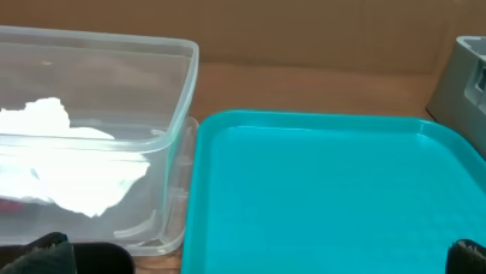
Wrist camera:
| end effector approach distance the teal tray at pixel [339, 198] | 21.7 centimetres. |
| L/R offset from the gripper to the teal tray | Right: 7.1 centimetres. |
